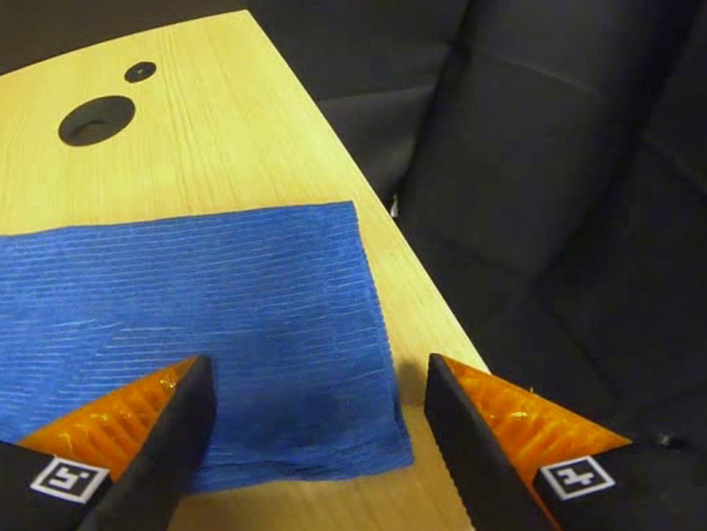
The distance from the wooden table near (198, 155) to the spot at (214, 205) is 4 centimetres.
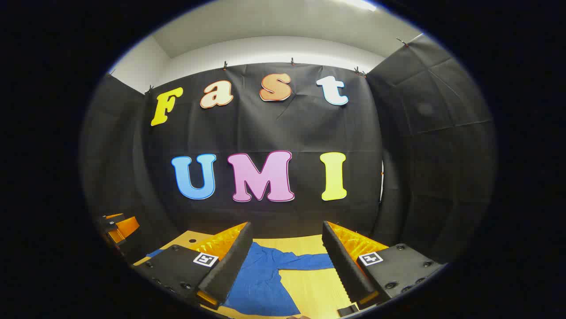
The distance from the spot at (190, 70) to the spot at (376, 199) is 185 centimetres.
